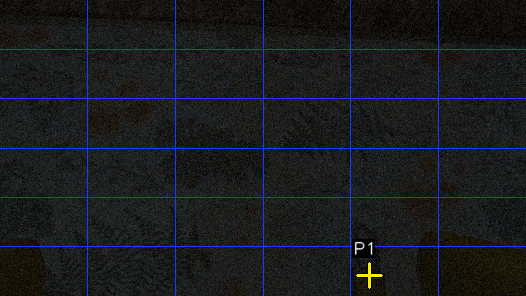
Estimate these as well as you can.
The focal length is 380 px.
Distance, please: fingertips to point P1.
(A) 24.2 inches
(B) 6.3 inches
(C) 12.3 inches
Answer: C
